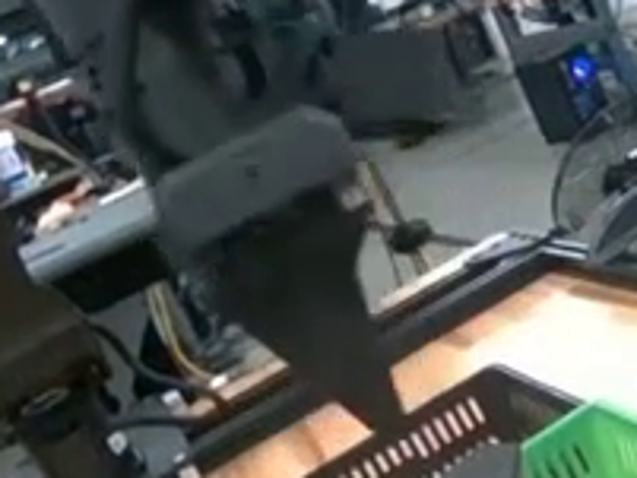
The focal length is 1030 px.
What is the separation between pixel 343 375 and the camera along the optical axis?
348mm

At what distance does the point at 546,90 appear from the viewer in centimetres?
534.6

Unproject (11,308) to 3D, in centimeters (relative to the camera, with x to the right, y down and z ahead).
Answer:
(-18.3, 4.5, 70.4)

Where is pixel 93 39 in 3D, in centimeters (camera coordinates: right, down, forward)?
(-6.9, -6.4, 36.5)

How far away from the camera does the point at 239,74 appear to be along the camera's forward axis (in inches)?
14.14

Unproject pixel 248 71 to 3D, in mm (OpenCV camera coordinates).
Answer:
(-20, -55, 361)

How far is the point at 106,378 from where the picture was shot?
0.77 metres

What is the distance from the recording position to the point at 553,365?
0.64m

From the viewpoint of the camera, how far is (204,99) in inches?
13.98

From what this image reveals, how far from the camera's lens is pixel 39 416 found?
2.437 ft

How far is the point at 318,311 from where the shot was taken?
34.4 cm

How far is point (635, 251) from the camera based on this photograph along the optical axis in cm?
71.7
